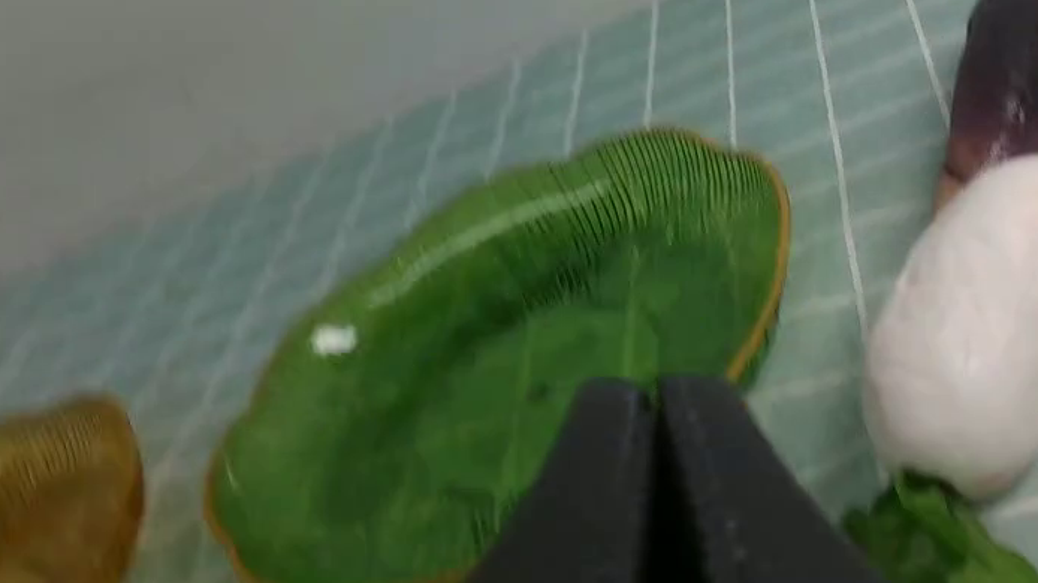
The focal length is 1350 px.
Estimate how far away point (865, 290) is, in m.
0.495
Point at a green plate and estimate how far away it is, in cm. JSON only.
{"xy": [597, 268], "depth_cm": 58.8}
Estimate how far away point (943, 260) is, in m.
0.406
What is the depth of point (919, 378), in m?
0.376
